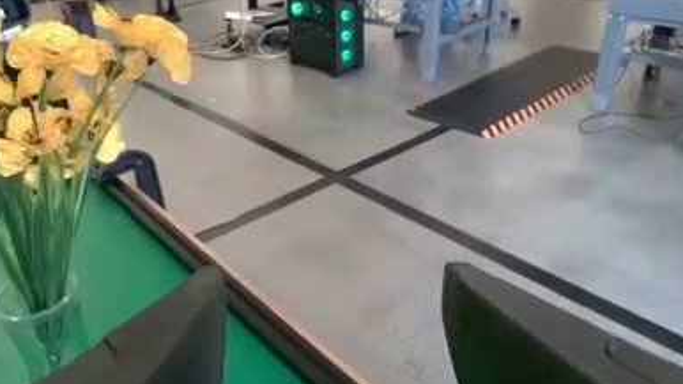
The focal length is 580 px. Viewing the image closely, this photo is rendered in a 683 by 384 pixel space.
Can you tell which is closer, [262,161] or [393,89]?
[262,161]

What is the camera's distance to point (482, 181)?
2.323 m

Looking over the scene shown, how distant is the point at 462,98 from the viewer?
301.4 centimetres

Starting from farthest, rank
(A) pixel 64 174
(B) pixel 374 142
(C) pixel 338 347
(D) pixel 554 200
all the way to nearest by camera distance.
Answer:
(B) pixel 374 142 → (D) pixel 554 200 → (C) pixel 338 347 → (A) pixel 64 174

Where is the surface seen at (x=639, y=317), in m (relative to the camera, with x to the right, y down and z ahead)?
(0.806, 0.344, 1.671)

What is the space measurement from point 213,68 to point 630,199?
244.0 cm

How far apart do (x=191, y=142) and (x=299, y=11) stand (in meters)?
1.189

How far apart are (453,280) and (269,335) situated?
14.73 inches

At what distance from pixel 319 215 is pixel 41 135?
6.197 ft

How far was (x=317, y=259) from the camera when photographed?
1.896 metres

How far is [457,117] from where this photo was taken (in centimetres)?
282.5

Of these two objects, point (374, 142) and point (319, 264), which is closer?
point (319, 264)

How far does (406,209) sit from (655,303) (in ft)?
2.666

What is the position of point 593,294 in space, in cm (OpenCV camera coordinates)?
(72.0, 29.7, 175.5)

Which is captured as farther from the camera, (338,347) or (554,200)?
(554,200)

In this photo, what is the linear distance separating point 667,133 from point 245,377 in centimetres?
268.3

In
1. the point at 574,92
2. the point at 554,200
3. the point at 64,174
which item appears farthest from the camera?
the point at 574,92

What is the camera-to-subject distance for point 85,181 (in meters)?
0.267

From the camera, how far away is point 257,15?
3.929 metres

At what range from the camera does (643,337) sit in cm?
161.0

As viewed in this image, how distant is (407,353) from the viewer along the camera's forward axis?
153.7 cm

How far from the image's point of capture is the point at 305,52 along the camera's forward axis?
346.9 centimetres

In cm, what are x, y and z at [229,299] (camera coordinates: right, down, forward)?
(-9.8, 9.4, 49.1)
